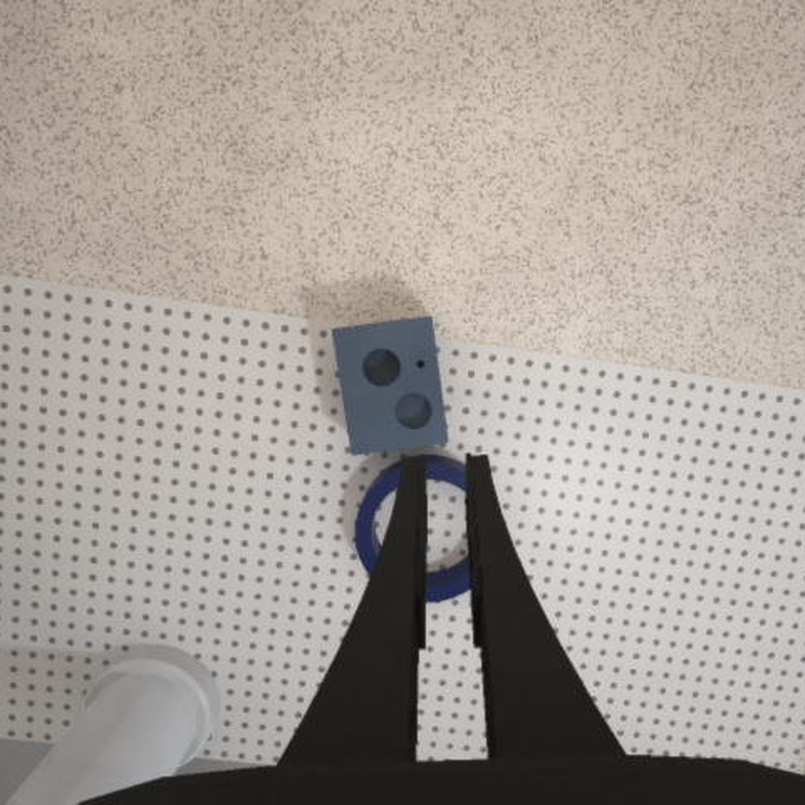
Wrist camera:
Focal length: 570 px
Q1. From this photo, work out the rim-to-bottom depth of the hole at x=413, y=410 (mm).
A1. 10 millimetres

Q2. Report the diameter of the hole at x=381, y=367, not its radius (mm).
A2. 23 millimetres

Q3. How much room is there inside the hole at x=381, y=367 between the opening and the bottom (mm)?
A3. 20 millimetres

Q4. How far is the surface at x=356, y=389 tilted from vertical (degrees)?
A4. 90°

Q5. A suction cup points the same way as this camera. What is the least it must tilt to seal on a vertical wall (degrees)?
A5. 81°

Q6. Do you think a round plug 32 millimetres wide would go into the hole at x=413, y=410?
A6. no

